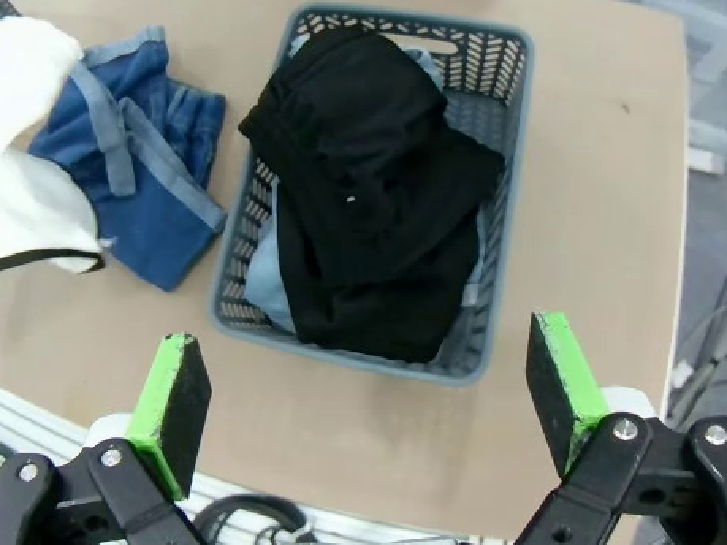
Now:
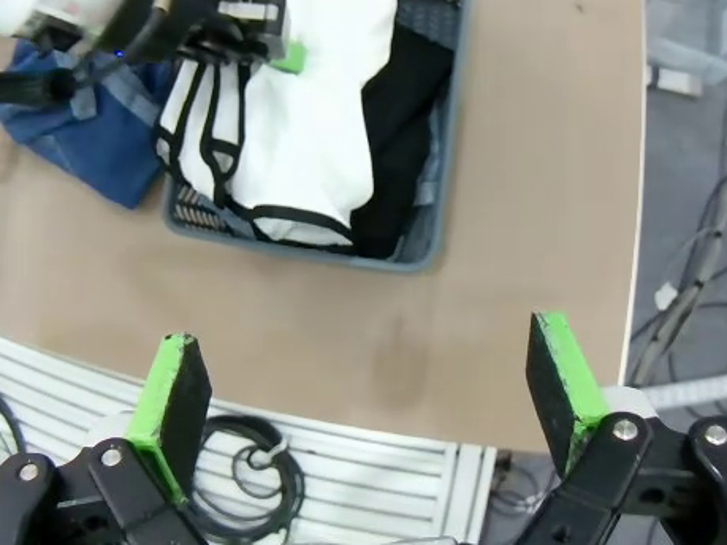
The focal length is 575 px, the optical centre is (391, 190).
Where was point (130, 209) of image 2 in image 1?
[168, 293]
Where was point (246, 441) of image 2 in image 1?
[270, 520]
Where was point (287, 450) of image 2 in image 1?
[311, 532]
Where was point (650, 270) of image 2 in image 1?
hidden
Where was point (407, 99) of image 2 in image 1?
[459, 206]
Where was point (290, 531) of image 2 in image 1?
out of view
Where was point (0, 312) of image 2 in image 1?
[24, 380]
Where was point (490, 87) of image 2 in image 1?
[535, 189]
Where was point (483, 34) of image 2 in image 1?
[530, 133]
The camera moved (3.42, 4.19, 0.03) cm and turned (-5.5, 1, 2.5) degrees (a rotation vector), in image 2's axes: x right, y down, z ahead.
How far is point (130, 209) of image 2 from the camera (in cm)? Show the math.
In image 1: (168, 293)
Lens distortion: too large to triangulate
Depth by eye ≈ 57.0 cm
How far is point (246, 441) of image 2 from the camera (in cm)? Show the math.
In image 1: (270, 520)
Lens distortion: too large to triangulate
Depth by eye ≈ 64.3 cm
